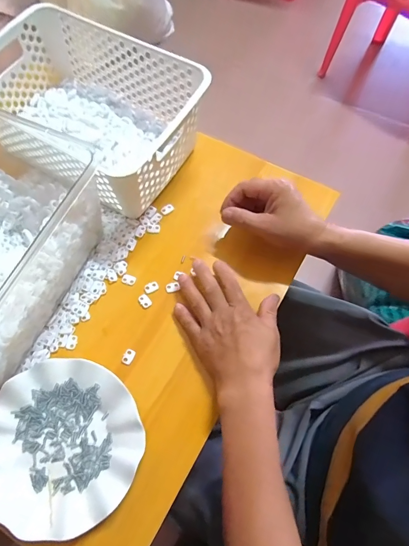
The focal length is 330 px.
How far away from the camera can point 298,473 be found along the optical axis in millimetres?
416

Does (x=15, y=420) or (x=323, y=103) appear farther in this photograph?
(x=323, y=103)

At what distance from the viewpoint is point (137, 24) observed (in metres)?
1.303

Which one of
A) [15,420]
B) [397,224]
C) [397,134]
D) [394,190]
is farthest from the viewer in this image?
[394,190]

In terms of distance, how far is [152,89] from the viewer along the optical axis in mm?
526

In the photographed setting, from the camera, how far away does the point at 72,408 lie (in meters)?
0.373

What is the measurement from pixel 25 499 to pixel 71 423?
8.8cm

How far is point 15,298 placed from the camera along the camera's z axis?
383 mm

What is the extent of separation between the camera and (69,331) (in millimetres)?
419

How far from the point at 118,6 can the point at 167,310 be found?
1.290m

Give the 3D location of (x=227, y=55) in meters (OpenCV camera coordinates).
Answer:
(0.101, -1.019, 1.726)

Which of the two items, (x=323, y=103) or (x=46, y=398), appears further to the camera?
(x=323, y=103)

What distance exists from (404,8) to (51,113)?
104.9 centimetres

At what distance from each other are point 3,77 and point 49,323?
1.242ft

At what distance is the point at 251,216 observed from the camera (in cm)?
43.5

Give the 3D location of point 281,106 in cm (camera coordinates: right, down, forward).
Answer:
(29.7, -64.3, 141.6)

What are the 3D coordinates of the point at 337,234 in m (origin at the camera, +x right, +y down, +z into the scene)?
(0.159, -0.042, 0.420)

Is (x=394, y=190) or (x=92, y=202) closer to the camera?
(x=92, y=202)

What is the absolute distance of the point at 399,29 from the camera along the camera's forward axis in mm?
1365

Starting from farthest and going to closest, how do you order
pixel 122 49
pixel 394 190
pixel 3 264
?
pixel 394 190
pixel 122 49
pixel 3 264

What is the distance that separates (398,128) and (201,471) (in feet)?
4.370

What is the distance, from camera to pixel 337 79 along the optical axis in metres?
1.564

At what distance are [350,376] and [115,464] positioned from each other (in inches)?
13.34
